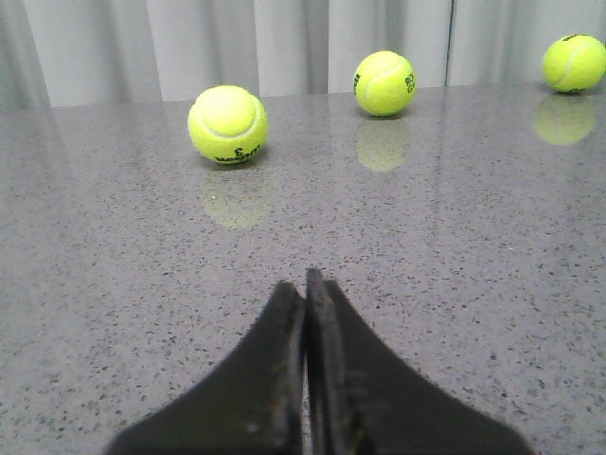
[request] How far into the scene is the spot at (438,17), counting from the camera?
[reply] 60.2 cm.
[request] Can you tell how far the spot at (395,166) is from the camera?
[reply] 39.9 cm.
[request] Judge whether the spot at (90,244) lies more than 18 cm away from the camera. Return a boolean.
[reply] True
